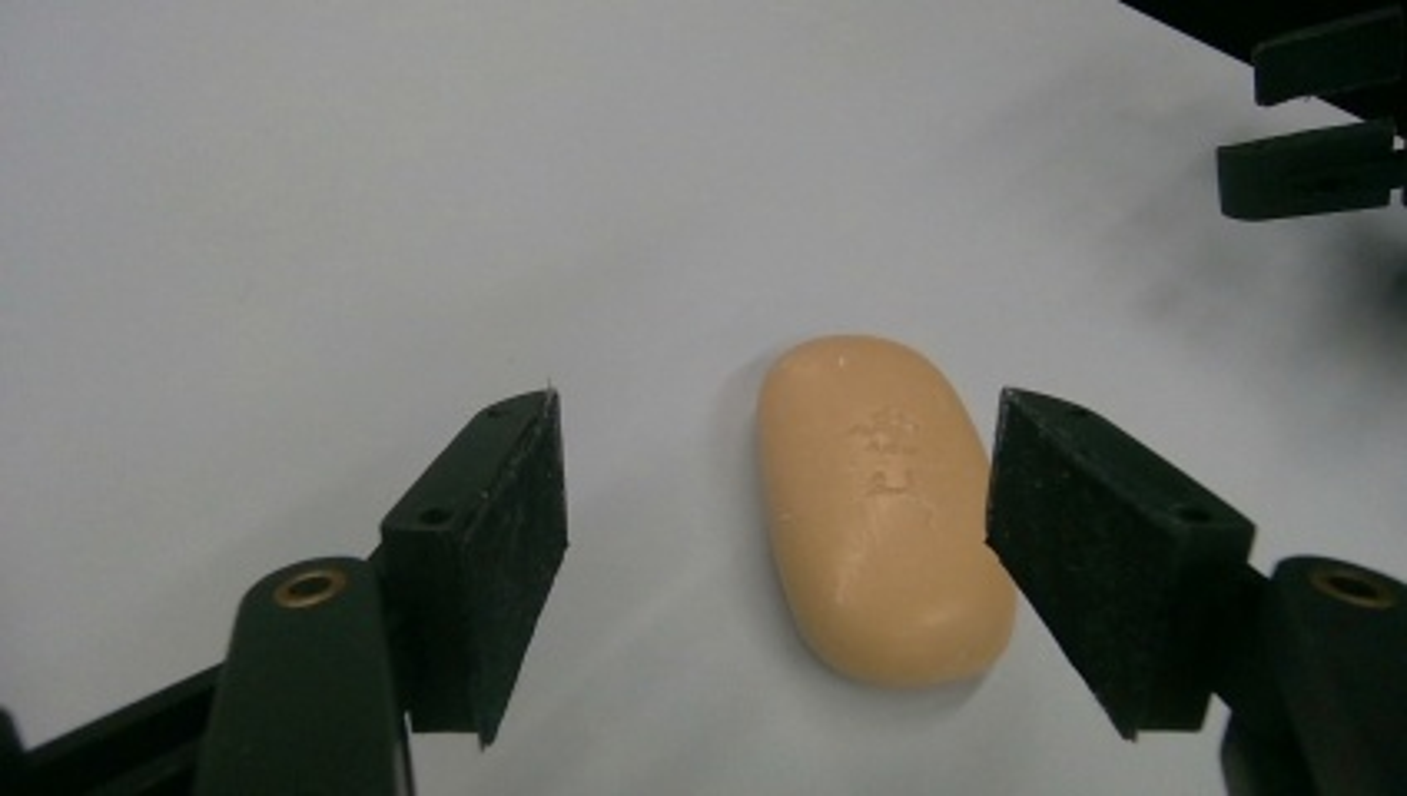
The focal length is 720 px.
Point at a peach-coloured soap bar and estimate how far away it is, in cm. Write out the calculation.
Location: (887, 505)
Edge pixels: (843, 336), (915, 687)
Size in the image = √((915 - 843)² + (687 - 336)²) = 358 px
True size ≈ 8.7 cm
Depth = focal length · true size / size in the image = 720 · 8.7 / 358 = 17.5 cm
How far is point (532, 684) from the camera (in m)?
0.156
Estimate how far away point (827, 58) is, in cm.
30.5
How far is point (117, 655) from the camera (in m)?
0.152
